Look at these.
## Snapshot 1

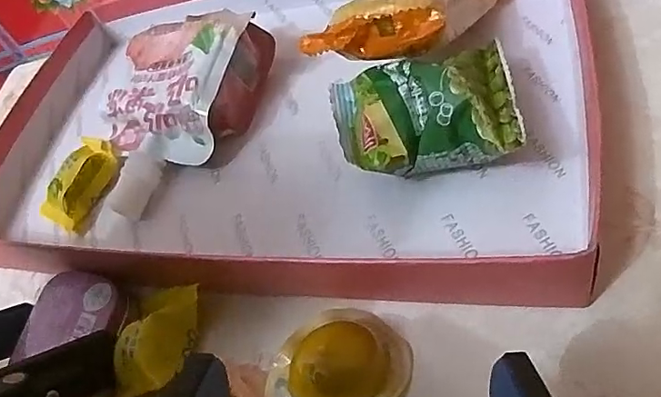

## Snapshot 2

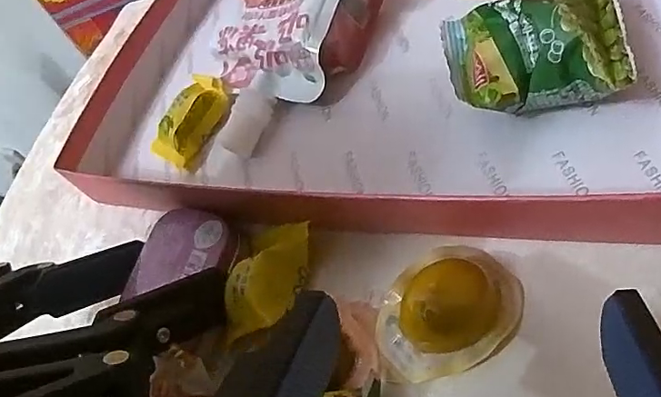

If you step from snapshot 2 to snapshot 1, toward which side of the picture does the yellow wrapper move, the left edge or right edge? Left edge
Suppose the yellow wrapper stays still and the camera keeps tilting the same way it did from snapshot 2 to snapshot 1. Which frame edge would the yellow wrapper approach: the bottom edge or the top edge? The bottom edge
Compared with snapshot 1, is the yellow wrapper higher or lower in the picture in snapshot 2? Higher
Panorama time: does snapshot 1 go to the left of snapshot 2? No
